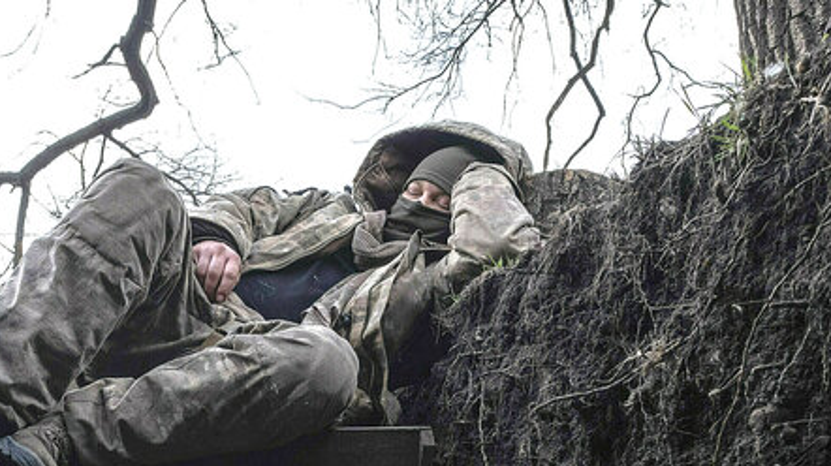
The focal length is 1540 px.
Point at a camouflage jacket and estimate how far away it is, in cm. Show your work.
Position in the image: (376, 258)
Edge pixels: (245, 269), (527, 190)
Size in the image = sqrt((527 - 245)^2 + (269 - 190)^2) = 293 px
Physical size: about 52.8 cm
Depth = focal length * physical size / size in the image = 1540 * 52.8 / 293 = 277.5 cm
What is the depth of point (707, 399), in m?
1.689
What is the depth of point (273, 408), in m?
2.209
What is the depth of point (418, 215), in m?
3.000
